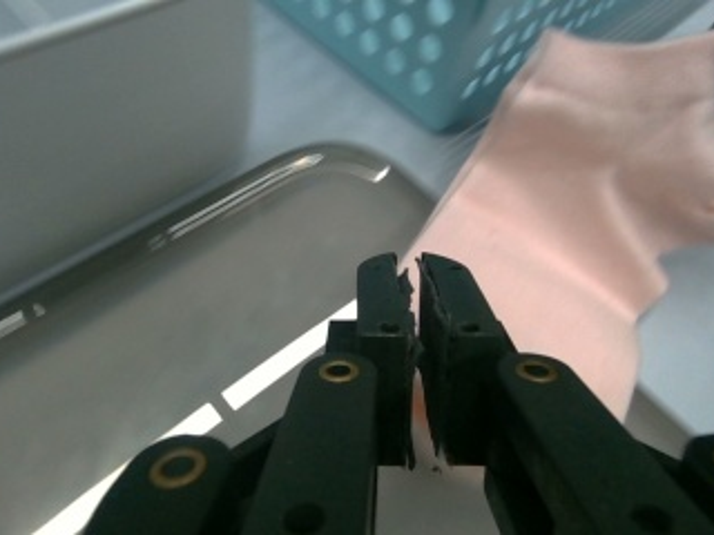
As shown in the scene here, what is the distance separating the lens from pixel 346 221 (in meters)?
0.179

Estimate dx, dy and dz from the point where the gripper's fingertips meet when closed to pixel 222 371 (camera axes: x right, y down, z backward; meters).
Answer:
(-0.051, 0.025, -0.032)

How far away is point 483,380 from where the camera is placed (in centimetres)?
7.4

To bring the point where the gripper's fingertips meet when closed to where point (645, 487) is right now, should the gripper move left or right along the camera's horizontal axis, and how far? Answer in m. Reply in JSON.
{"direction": "right", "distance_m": 0.018}

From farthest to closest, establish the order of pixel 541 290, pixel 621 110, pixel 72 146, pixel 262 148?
pixel 262 148 → pixel 541 290 → pixel 621 110 → pixel 72 146

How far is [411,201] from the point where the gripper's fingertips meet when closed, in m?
0.081

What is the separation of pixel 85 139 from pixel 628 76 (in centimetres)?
15.3

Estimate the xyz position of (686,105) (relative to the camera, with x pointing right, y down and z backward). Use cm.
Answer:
(9.7, -4.8, -14.0)

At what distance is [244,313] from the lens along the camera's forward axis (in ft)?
0.508

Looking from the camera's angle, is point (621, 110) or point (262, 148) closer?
point (621, 110)

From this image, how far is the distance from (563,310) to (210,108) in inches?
5.28

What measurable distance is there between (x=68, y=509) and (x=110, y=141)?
0.314 feet

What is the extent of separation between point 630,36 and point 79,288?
12.05 inches

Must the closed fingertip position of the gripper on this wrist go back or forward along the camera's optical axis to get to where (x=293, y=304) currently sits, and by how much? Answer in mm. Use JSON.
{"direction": "forward", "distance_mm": 46}

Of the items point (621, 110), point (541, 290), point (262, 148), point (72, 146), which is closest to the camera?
point (72, 146)

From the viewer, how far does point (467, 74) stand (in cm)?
18.3

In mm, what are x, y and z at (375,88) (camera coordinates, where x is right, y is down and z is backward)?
(8, -80, -216)

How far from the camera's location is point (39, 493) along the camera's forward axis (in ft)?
0.400

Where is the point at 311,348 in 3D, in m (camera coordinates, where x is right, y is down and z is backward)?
(-0.014, 0.026, -0.152)

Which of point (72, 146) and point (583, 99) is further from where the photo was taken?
point (583, 99)

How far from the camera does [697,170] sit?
14.9cm

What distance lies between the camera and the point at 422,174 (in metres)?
0.197

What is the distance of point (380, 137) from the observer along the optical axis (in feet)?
0.674

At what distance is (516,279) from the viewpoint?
0.170 metres

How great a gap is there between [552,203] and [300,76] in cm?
12.3

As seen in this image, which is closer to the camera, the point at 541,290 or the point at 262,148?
the point at 541,290

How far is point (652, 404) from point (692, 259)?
0.233 feet
